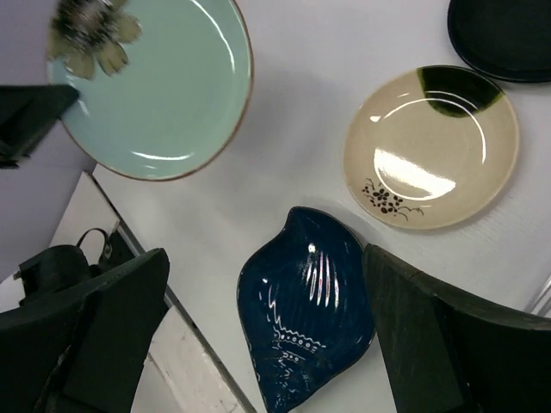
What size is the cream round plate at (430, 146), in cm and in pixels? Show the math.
Real span ≈ 15.2 cm
Edge pixels: (400, 75), (460, 222)
Span in pixels = sqrt((460 - 400)^2 + (222 - 75)^2) = 159 px
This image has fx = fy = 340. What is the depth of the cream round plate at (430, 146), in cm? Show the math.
Depth = focal length * real span / span in pixels = 340 * 15.2 / 159 = 32.5 cm
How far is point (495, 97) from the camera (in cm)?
28.0
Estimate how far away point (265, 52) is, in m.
0.450
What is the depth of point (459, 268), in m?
0.287
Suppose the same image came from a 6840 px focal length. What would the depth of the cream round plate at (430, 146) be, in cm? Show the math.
Depth = focal length * real span / span in pixels = 6840 * 15.2 / 159 = 653.9 cm
